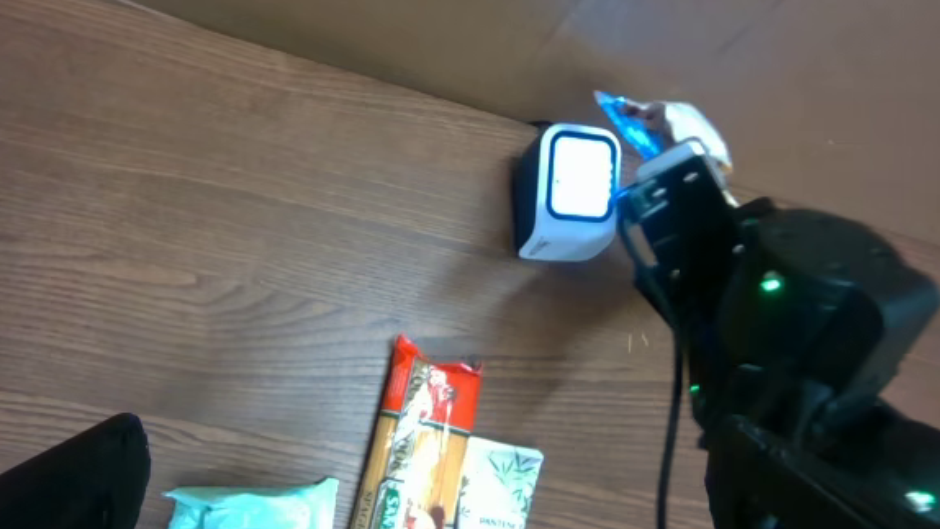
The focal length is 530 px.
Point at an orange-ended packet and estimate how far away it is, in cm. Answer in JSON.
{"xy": [426, 418], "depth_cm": 45.5}
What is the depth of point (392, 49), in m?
0.54
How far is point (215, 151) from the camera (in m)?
0.51
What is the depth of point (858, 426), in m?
0.26
